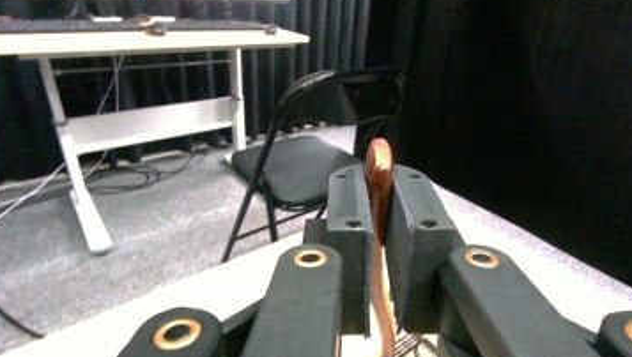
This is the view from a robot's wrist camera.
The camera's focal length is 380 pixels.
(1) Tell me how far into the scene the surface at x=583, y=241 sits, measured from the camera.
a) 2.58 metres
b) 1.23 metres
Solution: b
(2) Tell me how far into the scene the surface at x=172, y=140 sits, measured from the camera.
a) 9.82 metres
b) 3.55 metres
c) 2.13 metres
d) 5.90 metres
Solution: c
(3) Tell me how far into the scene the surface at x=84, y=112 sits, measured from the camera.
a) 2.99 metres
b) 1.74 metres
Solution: b
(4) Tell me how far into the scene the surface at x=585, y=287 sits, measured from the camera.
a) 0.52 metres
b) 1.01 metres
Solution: a
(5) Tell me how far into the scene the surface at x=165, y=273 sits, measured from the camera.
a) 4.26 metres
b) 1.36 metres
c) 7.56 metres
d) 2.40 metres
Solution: b
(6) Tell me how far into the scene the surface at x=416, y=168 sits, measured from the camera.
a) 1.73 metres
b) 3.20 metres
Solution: a
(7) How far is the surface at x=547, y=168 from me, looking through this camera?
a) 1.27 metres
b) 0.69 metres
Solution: a
